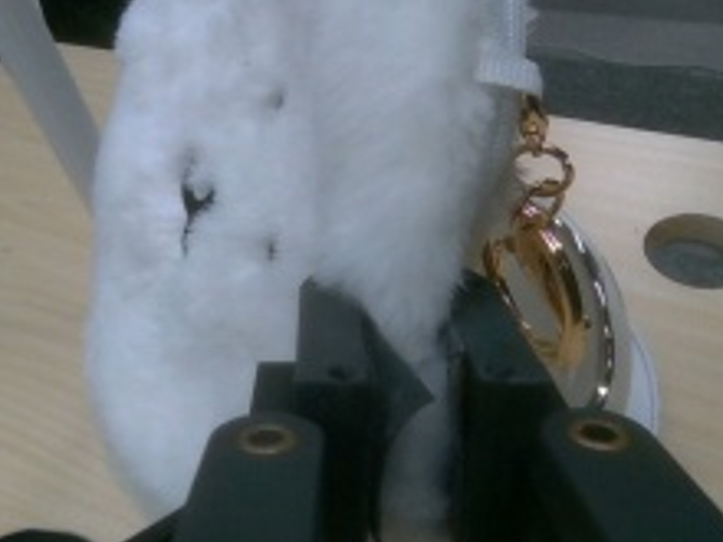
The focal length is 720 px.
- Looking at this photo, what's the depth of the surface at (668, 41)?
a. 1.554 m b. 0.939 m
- a
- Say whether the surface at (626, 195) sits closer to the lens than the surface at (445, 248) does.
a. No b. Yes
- a
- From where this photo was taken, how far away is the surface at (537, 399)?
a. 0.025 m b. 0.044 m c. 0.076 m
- c
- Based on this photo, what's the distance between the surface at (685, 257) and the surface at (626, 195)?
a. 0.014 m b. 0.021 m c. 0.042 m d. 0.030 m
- c
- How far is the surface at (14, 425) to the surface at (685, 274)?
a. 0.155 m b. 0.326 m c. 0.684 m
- b
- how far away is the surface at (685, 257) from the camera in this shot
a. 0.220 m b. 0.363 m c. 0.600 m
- b
